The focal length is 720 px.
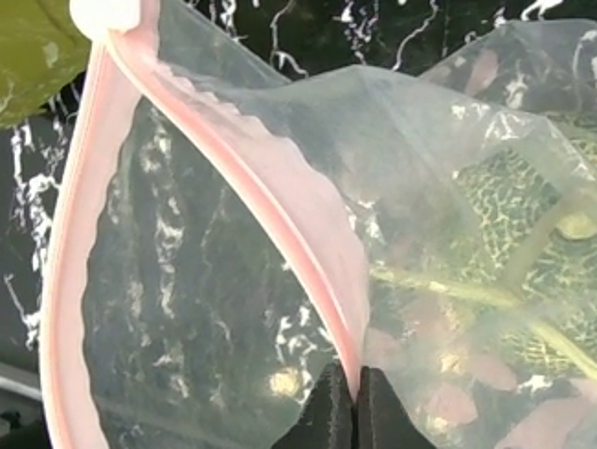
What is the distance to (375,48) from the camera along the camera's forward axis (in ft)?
1.415

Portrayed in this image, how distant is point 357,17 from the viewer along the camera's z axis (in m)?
0.434

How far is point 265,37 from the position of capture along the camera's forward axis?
1.547ft

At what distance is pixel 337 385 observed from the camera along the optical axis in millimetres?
127

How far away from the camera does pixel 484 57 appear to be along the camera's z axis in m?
0.390

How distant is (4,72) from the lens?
461mm

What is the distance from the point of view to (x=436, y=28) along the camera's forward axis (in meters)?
0.409
